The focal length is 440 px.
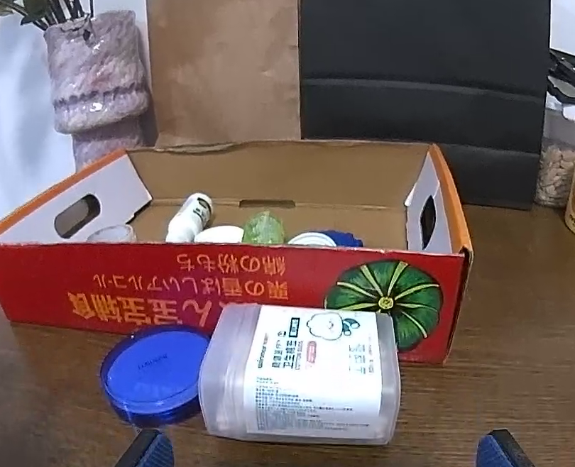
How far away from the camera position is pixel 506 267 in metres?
0.314

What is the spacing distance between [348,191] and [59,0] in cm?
43.7

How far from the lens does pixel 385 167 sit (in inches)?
15.92

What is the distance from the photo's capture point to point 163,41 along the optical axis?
0.511 metres

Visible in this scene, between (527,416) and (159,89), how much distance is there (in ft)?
1.765

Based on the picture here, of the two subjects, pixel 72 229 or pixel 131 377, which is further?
pixel 72 229

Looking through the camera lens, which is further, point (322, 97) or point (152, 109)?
point (152, 109)

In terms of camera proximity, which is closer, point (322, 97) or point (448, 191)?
point (448, 191)

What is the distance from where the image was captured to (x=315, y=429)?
16.5 centimetres

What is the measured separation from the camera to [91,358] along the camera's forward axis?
0.807 feet

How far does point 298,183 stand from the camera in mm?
432

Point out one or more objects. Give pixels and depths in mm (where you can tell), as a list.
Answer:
- clear plastic jar [303, 374]
- red cardboard box [218, 293]: 229 mm

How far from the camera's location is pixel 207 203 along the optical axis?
404mm

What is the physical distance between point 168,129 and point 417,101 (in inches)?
12.44

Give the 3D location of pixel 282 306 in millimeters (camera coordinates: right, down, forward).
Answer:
(-3, 38, 224)

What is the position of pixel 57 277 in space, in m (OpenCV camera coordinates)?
(-0.148, 0.022, 0.252)

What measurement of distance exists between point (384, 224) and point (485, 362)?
0.626 ft

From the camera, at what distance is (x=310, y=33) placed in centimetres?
41.3
